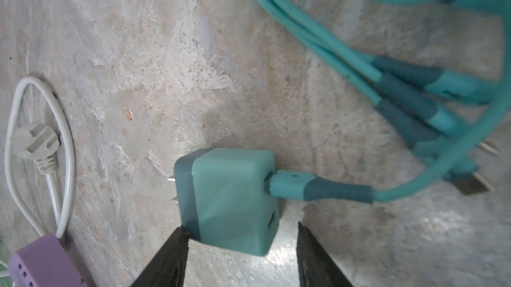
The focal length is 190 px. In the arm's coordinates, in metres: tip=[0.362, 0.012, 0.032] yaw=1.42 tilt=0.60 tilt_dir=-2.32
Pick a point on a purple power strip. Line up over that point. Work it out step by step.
Purple power strip: pixel (41, 266)
Where the gripper would land: (238, 239)
Error right in the image ≈ -0.234 m
Error up in the image ≈ -0.103 m
Image right, in the arm's axes = (cos(yaw), sin(yaw)) = (cos(1.42), sin(1.42)) = (0.150, 0.989)
Image up, in the arm's axes = (-sin(yaw), cos(yaw)) = (-0.989, 0.150)
Move = error right × image right + error up × image up = -0.234 × (0.150, 0.989) + (-0.103) × (-0.989, 0.150) = (0.067, -0.247) m
Goal = tip + move = (0.362, 0.012) + (0.067, -0.247) = (0.429, -0.235) m
Length of the move = √(0.067² + (-0.247)²) = 0.256 m
Lined up before the move (within 0.02 m)? 0.256 ≥ 0.02, so no
